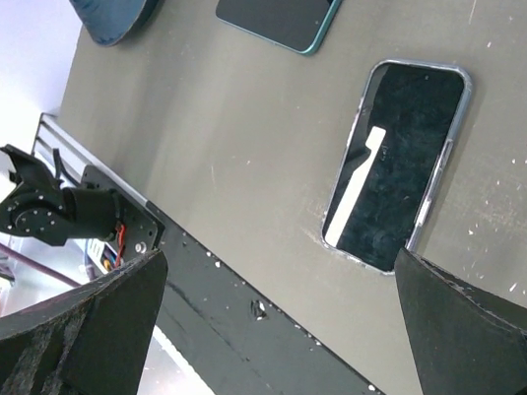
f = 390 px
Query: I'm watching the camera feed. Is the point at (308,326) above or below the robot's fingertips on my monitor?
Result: Below
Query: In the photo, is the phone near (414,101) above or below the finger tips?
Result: Above
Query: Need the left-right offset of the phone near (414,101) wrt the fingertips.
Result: 9.1cm to the right
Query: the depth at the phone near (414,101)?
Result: Roughly 27.0cm
